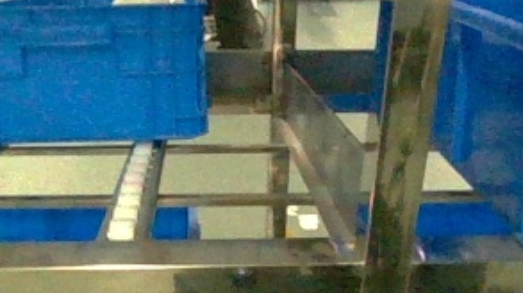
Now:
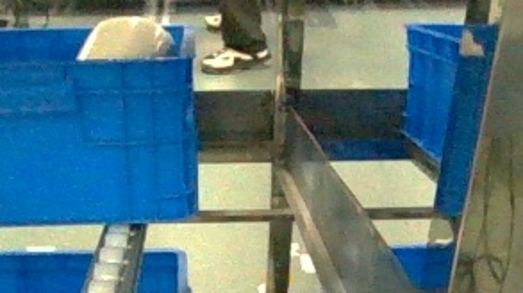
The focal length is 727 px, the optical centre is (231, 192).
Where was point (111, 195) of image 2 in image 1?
[139, 116]
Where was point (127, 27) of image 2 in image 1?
out of view
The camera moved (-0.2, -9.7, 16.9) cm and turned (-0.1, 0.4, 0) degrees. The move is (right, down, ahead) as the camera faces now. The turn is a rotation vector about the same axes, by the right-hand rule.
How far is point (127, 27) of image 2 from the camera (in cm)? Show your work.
Match in image 1: out of view, so can't triangulate
Depth by eye ~ 96.0 cm
